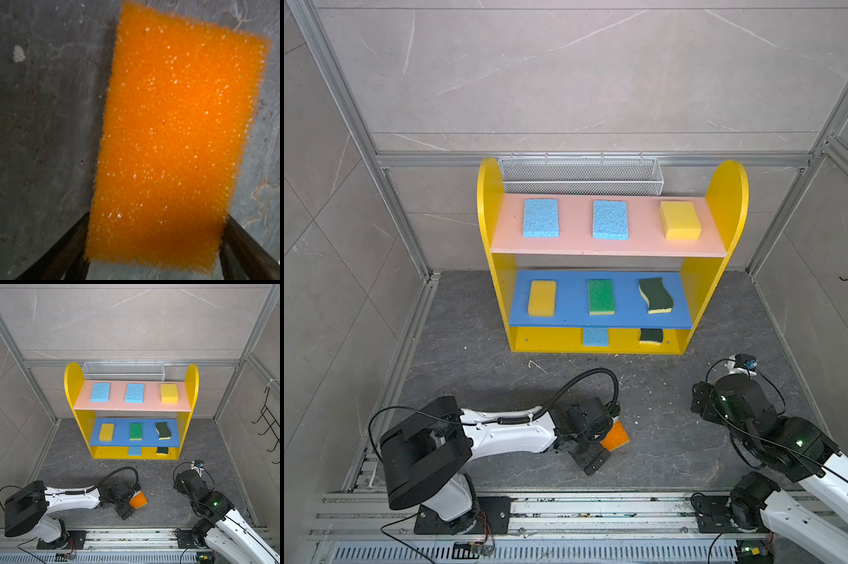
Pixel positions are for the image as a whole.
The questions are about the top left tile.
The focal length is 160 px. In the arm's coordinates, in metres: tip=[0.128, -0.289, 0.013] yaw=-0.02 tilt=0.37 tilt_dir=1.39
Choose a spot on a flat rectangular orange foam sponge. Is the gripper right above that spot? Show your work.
Flat rectangular orange foam sponge: at (174, 133)
Spot straight below the gripper: (154, 223)
Gap right in the image ≈ 0.008 m
Gap up in the image ≈ 0.053 m
Image right, in the arm's axes = (cos(yaw), sin(yaw)) = (cos(-0.02), sin(-0.02)) = (1.000, -0.020)
Image up, in the arm's axes = (-sin(yaw), cos(yaw)) = (0.020, 1.000)
Move = gap right × image right + gap up × image up = 0.008 × (1.000, -0.020) + 0.053 × (0.020, 1.000) = (0.009, 0.053) m
Target = tip + move = (0.128, -0.289) + (0.009, 0.053) = (0.137, -0.236) m
Length of the move = √(0.009² + 0.053²) = 0.054 m
Lined up (within 0.02 m)? 0.054 ≥ 0.02, so no
